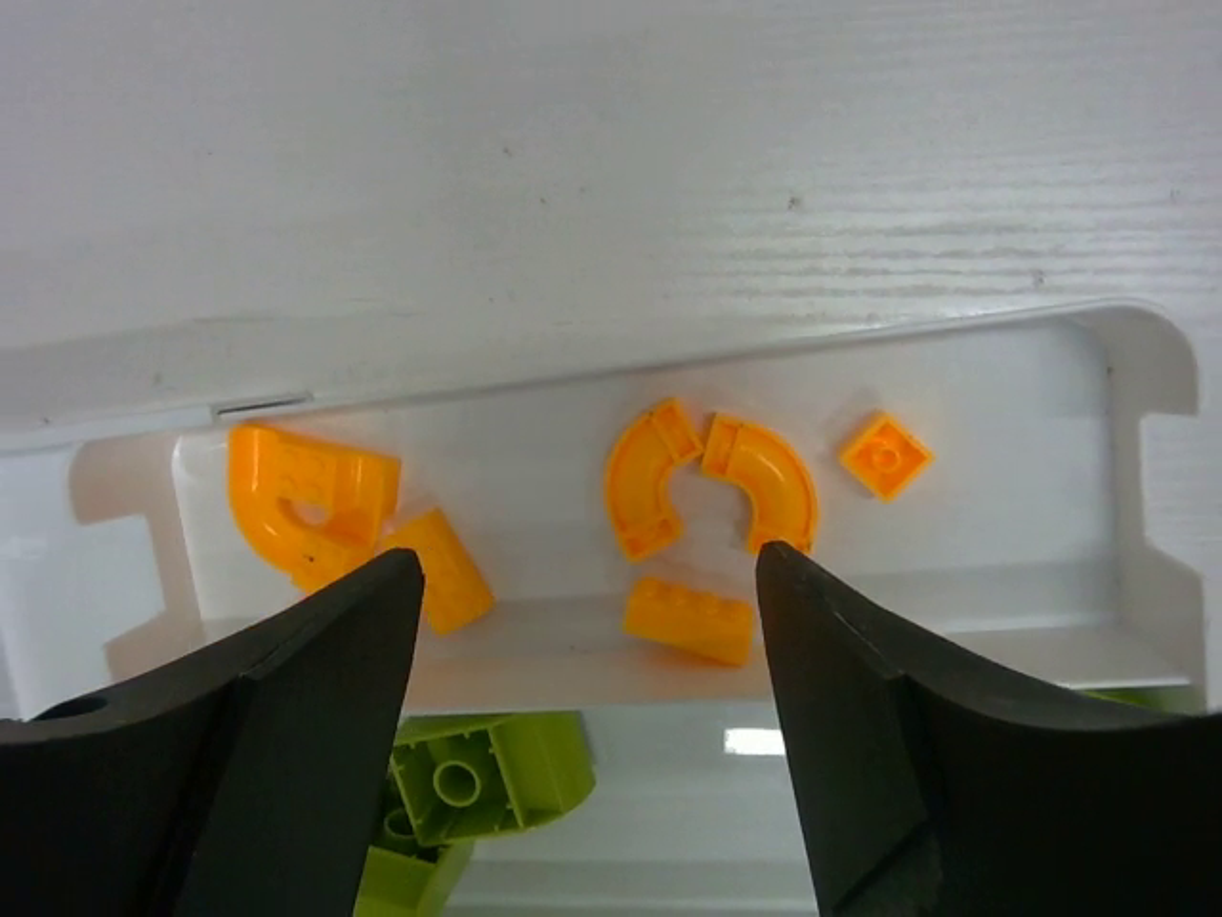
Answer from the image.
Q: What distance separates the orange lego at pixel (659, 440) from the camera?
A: Approx. 190 mm
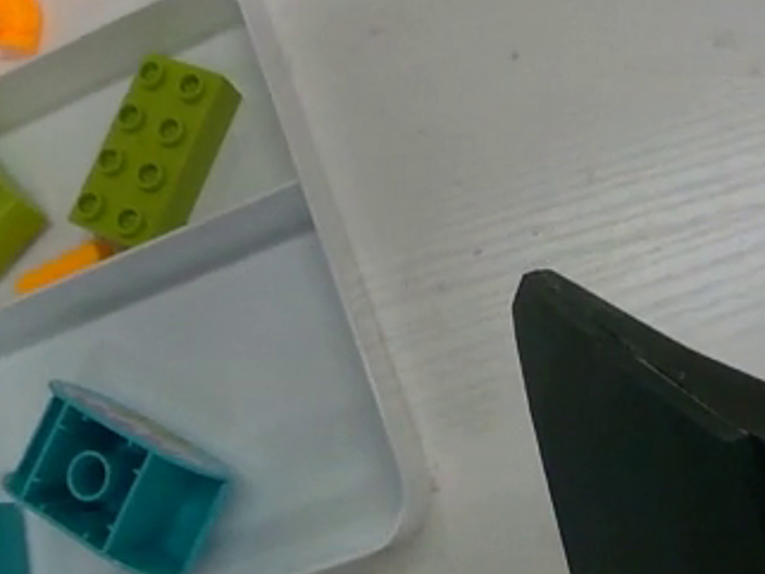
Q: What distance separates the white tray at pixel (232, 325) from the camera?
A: Approx. 302 mm
